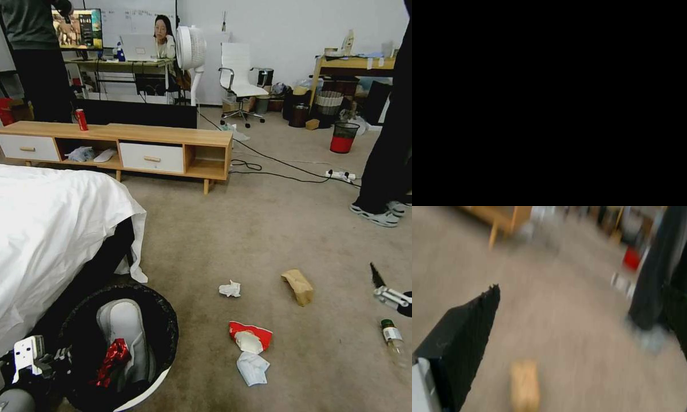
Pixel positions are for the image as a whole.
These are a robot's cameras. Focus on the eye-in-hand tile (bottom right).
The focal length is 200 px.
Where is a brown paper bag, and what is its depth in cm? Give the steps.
Location: (525, 390)
Edge pixels: (510, 390), (539, 390)
Span in pixels = 539 − 510 = 29 px
Actual span ≈ 9.2 cm
Distance = focal length × actual span ÷ span in pixels = 200 × 9.2 ÷ 29 = 63.4 cm
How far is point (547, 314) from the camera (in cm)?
109.3
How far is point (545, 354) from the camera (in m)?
0.869
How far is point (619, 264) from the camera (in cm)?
250.3
